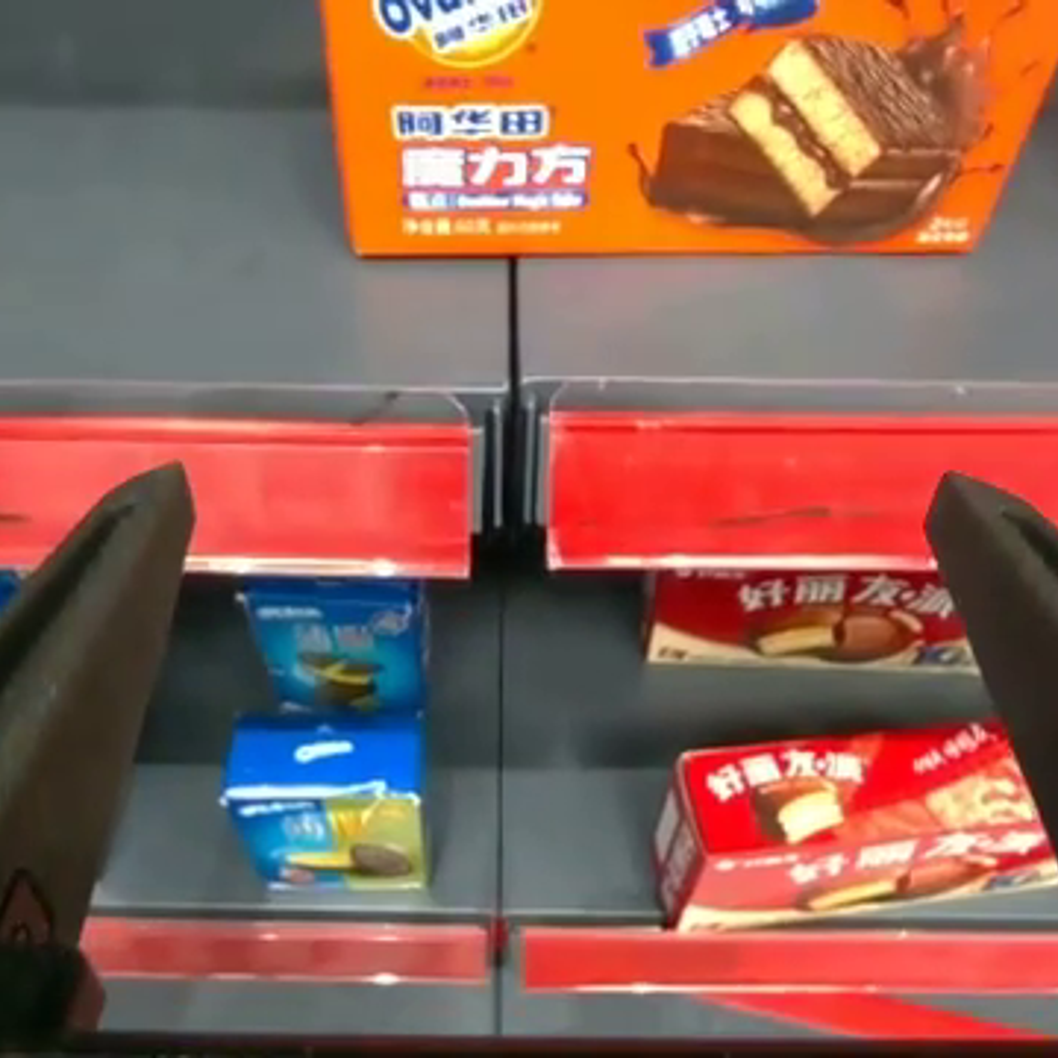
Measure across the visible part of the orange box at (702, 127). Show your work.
Physical size ~ 17.4 cm
Edges: (336, 127), (1027, 127)
Apparent size = 1027 - 336 = 691 px
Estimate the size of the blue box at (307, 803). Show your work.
Physical size ~ 9.8 cm
Edges: (224, 805), (421, 801)
Apparent size = sqrt((421 - 224)**2 + (805 - 801)**2) = 197 px
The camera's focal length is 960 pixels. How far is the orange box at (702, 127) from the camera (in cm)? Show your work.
Distance from the camera = focal length * physical size / apparent size = 960 * 17.4 / 691 = 24.2 cm
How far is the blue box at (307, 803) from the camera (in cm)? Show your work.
Distance from the camera = focal length * physical size / apparent size = 960 * 9.8 / 197 = 47.8 cm
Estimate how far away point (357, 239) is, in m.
0.265
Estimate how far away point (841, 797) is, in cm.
48.7
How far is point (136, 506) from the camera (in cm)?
10.8
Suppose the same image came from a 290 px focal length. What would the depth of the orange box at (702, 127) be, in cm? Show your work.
Distance from the camera = focal length * physical size / apparent size = 290 * 17.4 / 691 = 7.3 cm
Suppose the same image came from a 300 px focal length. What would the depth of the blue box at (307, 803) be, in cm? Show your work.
Distance from the camera = focal length * physical size / apparent size = 300 * 9.8 / 197 = 14.9 cm
